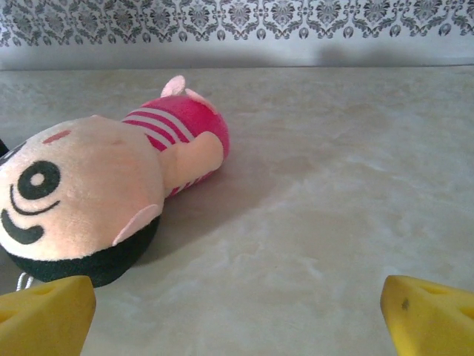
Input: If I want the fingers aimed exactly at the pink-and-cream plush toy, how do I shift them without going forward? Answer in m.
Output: Left: 0.071 m and up: 0.005 m.
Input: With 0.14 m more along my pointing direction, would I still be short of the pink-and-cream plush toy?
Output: No.
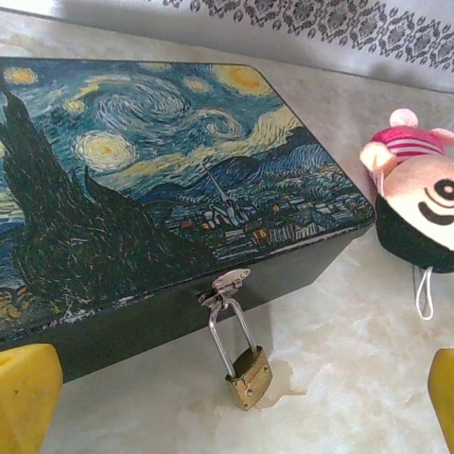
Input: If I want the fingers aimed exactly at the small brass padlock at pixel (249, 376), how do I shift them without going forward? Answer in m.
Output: Right: 0.003 m and down: 0.100 m.
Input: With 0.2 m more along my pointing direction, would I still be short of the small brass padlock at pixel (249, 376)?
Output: No.
